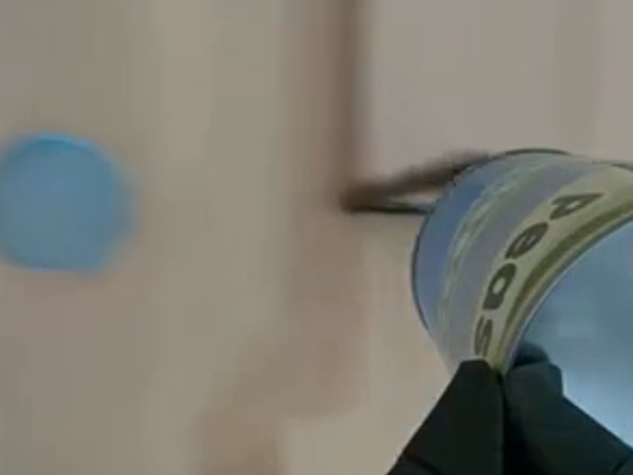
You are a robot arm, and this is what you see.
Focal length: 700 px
From where the picture was taken, point x=631, y=357 is about 4.3 inches away.
Depth-wise, of point x=562, y=331 and point x=372, y=258, the nearer is point x=562, y=331.
A string stretched from point x=163, y=296 to point x=556, y=430 would measure 12.5 inches.
The 3D distance between point x=631, y=357 and point x=240, y=324 comes to 11.3 inches.
The direct distance between point x=562, y=331 and point x=199, y=48 works out to 12.3 inches.
The camera depth at point x=163, y=296 is 14.7 inches.
